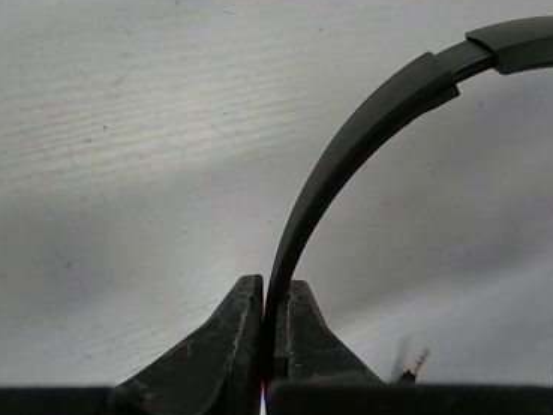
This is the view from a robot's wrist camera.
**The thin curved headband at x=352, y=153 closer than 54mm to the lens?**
no

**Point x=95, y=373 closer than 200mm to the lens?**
no

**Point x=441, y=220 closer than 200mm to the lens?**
no

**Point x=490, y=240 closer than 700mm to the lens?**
yes

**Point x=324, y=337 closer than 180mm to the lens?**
yes

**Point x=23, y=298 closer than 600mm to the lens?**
yes

